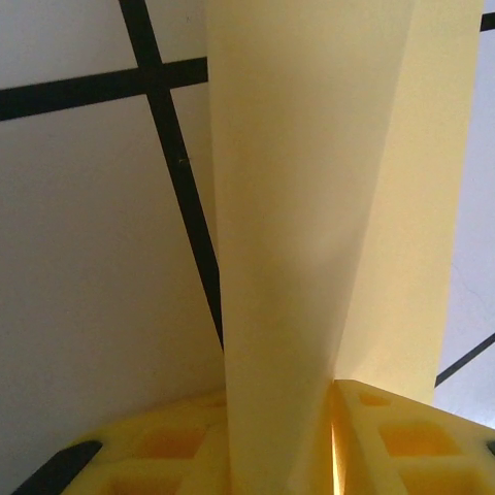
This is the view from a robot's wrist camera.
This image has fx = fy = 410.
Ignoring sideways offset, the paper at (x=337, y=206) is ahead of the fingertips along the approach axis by 0.012 metres.
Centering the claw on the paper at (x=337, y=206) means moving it 0.010 metres right and 0.042 metres up.
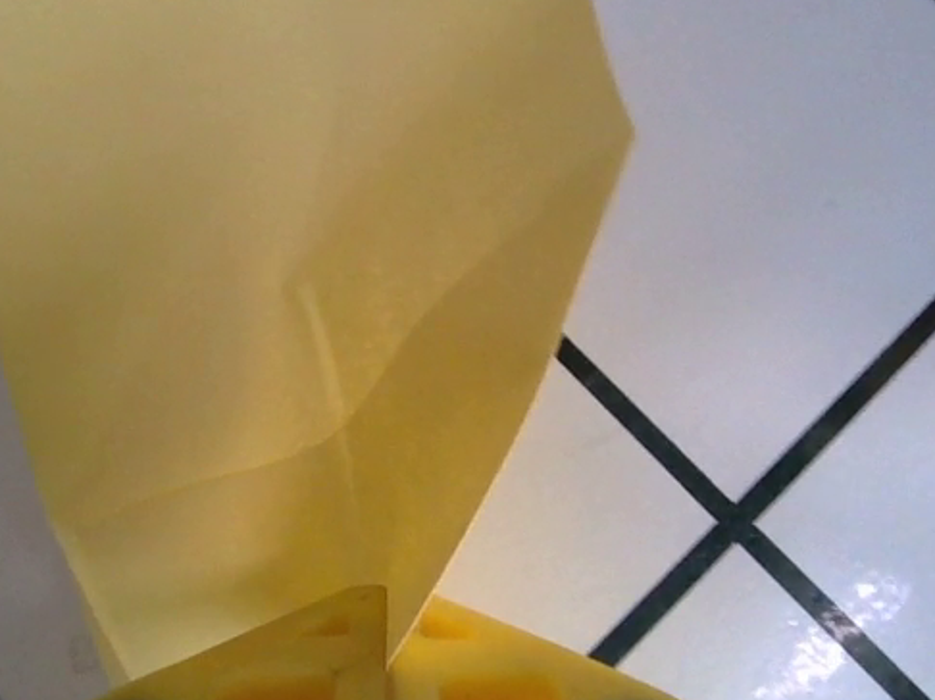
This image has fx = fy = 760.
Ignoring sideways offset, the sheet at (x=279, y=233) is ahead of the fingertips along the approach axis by 0.050 metres.
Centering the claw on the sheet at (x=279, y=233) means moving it 0.016 metres left and 0.035 metres up.
